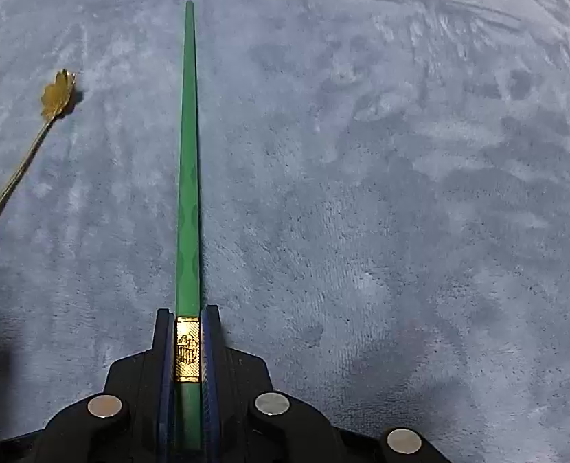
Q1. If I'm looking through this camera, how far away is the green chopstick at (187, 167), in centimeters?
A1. 15.9

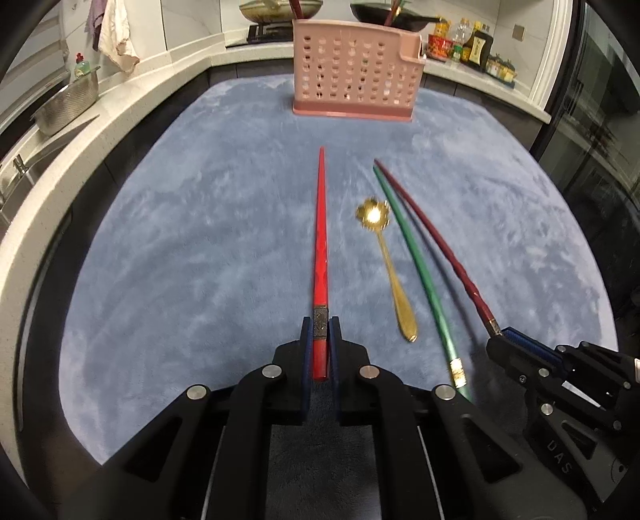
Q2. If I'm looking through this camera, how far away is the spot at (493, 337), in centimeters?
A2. 12.5

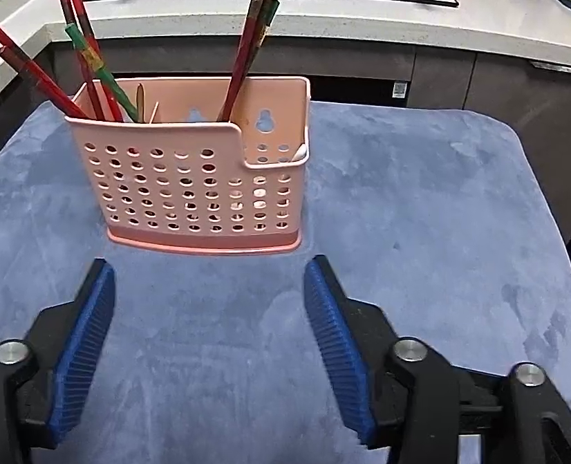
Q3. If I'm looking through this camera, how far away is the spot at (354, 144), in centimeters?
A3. 49.8

